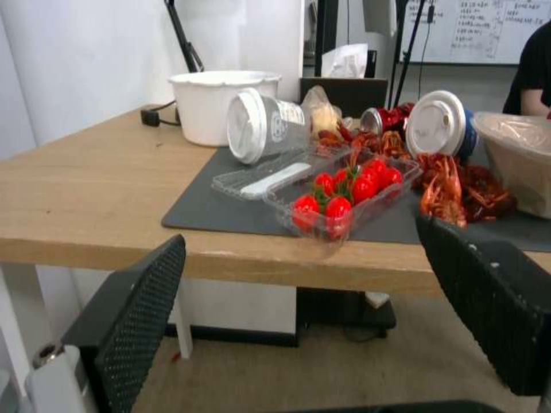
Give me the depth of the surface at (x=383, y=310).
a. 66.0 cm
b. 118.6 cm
b. 118.6 cm
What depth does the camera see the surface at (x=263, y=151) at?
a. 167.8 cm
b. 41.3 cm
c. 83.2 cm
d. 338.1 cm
b. 41.3 cm
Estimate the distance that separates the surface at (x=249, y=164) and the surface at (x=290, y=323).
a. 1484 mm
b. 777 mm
b. 777 mm
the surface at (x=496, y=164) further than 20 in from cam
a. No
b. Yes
a. No
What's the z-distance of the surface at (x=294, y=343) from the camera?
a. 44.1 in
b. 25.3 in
a. 44.1 in
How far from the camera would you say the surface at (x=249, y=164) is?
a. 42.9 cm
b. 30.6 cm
a. 42.9 cm
